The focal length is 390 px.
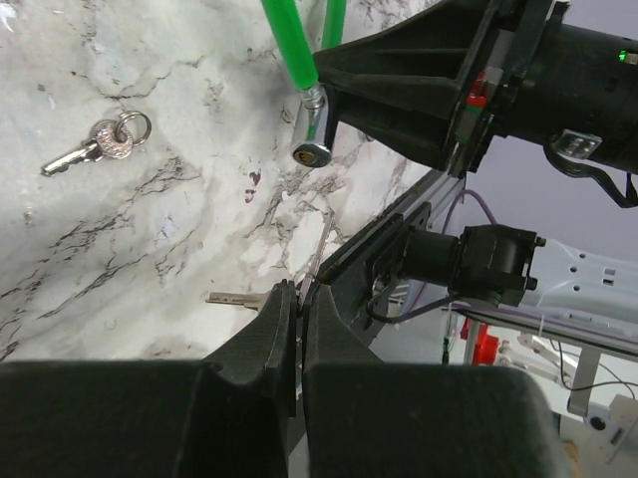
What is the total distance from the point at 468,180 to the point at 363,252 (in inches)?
16.35

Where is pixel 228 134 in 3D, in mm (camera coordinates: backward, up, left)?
(-207, 58, 50)

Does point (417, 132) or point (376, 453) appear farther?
point (417, 132)

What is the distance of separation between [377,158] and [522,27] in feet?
0.700

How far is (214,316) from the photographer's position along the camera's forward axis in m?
0.226

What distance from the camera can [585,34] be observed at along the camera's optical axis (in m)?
0.180

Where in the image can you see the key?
(234,299)

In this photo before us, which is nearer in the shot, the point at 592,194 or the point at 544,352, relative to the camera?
the point at 592,194

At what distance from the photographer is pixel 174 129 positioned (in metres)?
0.178

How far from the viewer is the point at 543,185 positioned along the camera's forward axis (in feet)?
2.145

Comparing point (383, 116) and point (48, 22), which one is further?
point (383, 116)

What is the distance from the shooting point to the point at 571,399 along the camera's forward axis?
757 millimetres

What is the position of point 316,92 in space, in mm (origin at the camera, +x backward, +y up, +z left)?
(-184, 72, 3)

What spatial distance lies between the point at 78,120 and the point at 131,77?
29 millimetres

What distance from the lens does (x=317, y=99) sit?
0.187 metres

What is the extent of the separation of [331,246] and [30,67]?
240 millimetres

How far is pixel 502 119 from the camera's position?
19.8 centimetres

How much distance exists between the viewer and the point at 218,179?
208 millimetres
